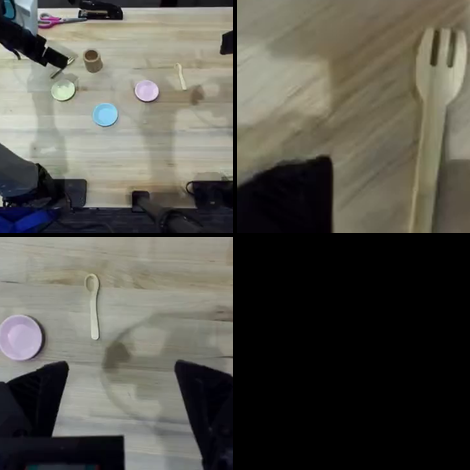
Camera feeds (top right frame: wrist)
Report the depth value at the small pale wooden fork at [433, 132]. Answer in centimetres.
25.5 cm
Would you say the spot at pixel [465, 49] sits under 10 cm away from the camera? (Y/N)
N
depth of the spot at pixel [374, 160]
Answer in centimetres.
25.6 cm
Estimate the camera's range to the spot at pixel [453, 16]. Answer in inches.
10.0 in
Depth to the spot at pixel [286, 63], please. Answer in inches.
9.8 in
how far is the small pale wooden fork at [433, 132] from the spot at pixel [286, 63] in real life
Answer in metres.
0.085 m
